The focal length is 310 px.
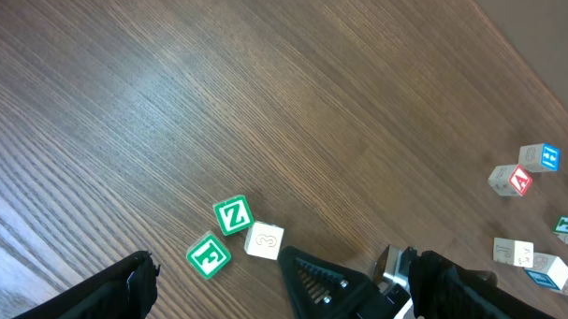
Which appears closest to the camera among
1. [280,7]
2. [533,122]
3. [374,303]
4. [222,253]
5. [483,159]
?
[374,303]

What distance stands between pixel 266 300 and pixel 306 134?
0.180 metres

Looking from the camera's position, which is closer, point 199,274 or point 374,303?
point 374,303

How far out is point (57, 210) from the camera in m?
0.272

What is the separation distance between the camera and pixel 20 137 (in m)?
0.270

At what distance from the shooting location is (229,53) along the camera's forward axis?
0.325 m

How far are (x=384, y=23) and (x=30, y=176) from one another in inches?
16.22

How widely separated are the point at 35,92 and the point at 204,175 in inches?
6.64

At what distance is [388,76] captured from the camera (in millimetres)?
372

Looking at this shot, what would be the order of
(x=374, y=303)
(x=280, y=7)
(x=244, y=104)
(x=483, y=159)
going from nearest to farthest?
(x=374, y=303) < (x=244, y=104) < (x=280, y=7) < (x=483, y=159)

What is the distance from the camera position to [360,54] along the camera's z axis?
0.365m

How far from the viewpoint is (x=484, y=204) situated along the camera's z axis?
389mm

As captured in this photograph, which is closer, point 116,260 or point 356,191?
point 116,260

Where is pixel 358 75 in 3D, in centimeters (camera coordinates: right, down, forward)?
(9.0, -10.1, 36.2)

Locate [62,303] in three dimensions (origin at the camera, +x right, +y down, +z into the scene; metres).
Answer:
(-0.045, 0.030, 0.062)

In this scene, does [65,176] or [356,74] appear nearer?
[65,176]

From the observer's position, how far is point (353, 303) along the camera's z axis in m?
0.228

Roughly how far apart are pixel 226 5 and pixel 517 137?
421 millimetres

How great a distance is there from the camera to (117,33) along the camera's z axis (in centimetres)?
29.9

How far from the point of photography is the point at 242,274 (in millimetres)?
306

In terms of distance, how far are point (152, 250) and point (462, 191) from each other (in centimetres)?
36.9

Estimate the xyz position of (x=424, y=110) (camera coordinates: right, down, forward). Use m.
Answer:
(0.177, -0.062, 0.380)

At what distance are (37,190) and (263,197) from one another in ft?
0.668
